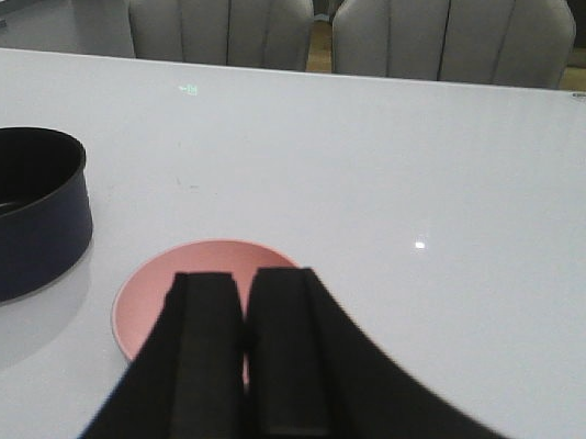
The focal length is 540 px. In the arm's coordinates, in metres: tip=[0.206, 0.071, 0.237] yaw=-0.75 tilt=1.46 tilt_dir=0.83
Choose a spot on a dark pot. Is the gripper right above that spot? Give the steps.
Dark pot: pixel (26, 214)
Spot straight below the gripper: (245, 311)
Error right in the image ~ -0.170 m
Error up in the image ~ 0.259 m
Image right, in the arm's axes = (cos(yaw), sin(yaw)) = (cos(-0.75), sin(-0.75)) = (0.732, -0.682)
Image up, in the arm's axes = (-sin(yaw), cos(yaw)) = (0.682, 0.732)
Move = error right * image right + error up * image up = -0.170 * (0.732, -0.682) + 0.259 * (0.682, 0.732) = (0.052, 0.306) m
Goal = tip + move = (0.206, 0.071) + (0.052, 0.306) = (0.258, 0.377) m
Distance to move = sqrt(0.052**2 + 0.306**2) = 0.310 m
Lined up (within 0.02 m)? 0.310 >= 0.02, so no
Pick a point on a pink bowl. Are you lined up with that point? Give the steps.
Pink bowl: pixel (138, 304)
Spot straight below the gripper: (245, 311)
Error right in the image ~ -0.082 m
Error up in the image ~ 0.198 m
Image right, in the arm's axes = (cos(yaw), sin(yaw)) = (cos(-0.75), sin(-0.75)) = (0.732, -0.682)
Image up, in the arm's axes = (-sin(yaw), cos(yaw)) = (0.682, 0.732)
Move = error right * image right + error up * image up = -0.082 * (0.732, -0.682) + 0.198 * (0.682, 0.732) = (0.075, 0.201) m
Goal = tip + move = (0.206, 0.071) + (0.075, 0.201) = (0.281, 0.272) m
Distance to move = sqrt(0.075**2 + 0.201**2) = 0.215 m
Lined up (within 0.02 m)? 0.215 >= 0.02, so no
